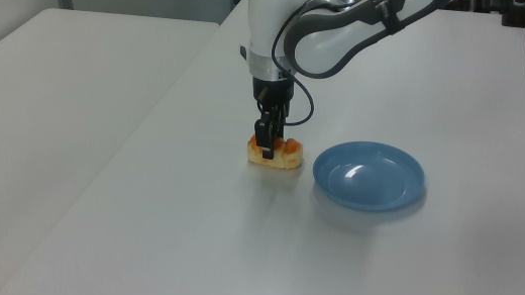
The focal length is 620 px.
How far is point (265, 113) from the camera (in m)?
1.116
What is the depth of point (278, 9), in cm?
98.4
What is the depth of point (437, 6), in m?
0.859
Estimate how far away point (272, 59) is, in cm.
103.7
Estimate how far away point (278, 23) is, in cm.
99.7
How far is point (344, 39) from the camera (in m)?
0.899
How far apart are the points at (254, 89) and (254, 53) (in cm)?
8.0
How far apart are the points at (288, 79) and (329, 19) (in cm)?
20.3
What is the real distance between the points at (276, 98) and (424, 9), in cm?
30.9
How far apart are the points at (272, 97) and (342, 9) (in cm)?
20.7
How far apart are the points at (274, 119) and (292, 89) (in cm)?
6.5
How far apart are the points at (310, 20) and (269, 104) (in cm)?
22.2
